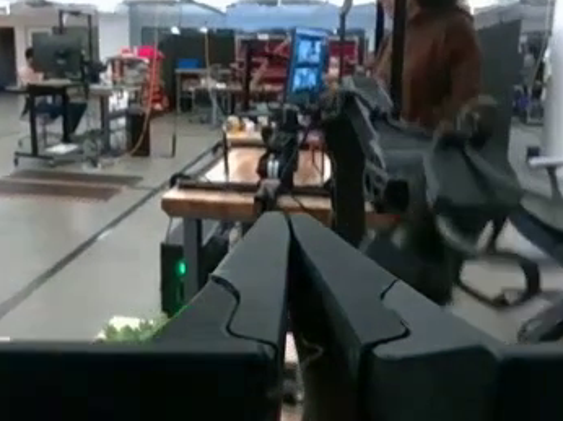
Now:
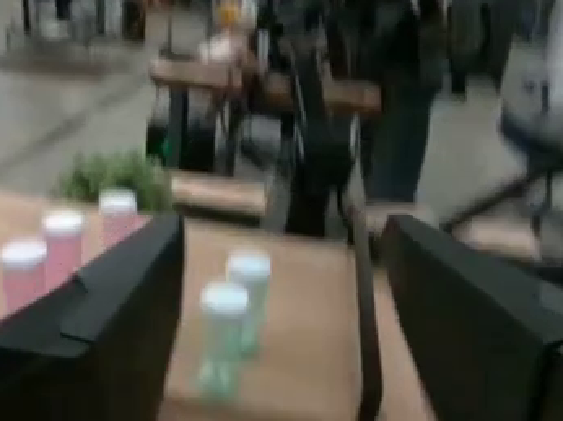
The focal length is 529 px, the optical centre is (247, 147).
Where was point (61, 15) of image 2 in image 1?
[67, 135]
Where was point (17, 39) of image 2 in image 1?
[25, 161]
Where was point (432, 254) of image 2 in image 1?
on the gripper
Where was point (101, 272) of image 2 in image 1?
on the gripper
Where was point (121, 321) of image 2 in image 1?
on the gripper
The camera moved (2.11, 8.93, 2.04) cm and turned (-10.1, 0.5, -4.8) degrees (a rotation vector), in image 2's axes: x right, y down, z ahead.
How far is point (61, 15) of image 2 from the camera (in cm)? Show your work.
Match in image 1: (67, 135)
Lens distortion: small
Without the rotation = (67, 135) rotated by (10.1, -0.5, 4.8) degrees = (63, 24)
Parallax in y = 24 - 15 = 9 px, too small to triangulate
Depth by eye ~ 544.3 cm
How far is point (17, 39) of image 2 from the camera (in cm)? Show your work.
Match in image 1: (25, 161)
Lens distortion: small
Without the rotation = (25, 161) rotated by (10.1, -0.5, 4.8) degrees = (20, 48)
Parallax in y = 48 - 39 = 9 px, too small to triangulate
Depth by eye ~ 550.0 cm
